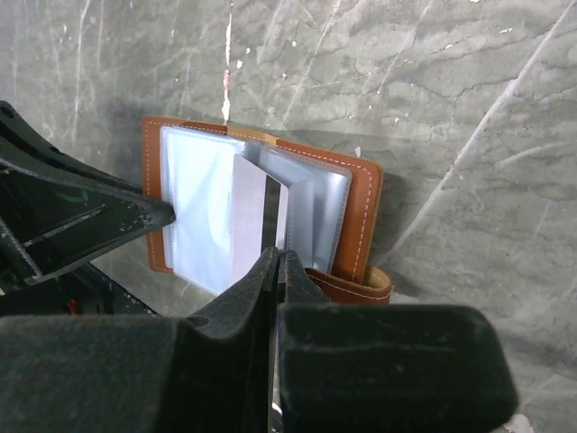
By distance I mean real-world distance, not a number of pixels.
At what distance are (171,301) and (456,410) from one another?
272 millimetres

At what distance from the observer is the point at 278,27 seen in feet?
0.54

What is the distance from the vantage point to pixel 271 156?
15.6cm

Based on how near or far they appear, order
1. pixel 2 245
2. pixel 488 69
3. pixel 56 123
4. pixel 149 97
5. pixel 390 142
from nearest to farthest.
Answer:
pixel 488 69, pixel 390 142, pixel 2 245, pixel 149 97, pixel 56 123

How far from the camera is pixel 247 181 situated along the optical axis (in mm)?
163

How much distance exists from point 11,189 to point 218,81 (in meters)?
0.12

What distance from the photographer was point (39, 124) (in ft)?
1.18

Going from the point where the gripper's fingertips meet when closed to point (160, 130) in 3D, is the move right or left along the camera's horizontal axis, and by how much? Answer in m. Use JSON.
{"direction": "left", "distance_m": 0.075}

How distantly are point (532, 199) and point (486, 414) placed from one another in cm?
11.3

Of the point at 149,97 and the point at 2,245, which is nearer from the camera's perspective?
the point at 2,245

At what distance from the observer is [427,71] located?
0.428 ft

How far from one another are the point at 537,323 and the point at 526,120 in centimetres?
7.1

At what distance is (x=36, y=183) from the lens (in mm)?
185

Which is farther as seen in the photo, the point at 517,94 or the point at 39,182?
the point at 39,182

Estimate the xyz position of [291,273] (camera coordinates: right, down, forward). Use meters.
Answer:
(-0.001, 0.019, 0.113)

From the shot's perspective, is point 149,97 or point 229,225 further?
point 149,97

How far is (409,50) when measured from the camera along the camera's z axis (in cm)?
13.3

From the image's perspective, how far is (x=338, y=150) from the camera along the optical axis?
6.27 inches

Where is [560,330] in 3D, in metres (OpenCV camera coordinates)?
(0.092, 0.040, 0.122)

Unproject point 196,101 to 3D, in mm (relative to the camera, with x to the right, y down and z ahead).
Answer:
(-59, -67, 209)

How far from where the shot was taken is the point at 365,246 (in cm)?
14.0

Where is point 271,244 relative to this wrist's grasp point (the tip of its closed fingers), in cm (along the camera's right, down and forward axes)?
(-0.7, -0.4, 0.7)

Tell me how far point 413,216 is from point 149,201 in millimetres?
147

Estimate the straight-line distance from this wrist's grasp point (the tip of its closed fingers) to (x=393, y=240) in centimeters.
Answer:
4.6

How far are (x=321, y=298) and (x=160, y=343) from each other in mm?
64

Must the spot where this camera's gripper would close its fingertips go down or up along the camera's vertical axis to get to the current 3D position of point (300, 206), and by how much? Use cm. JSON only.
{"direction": "up", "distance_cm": 2.0}

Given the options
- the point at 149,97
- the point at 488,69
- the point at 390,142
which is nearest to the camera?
the point at 488,69
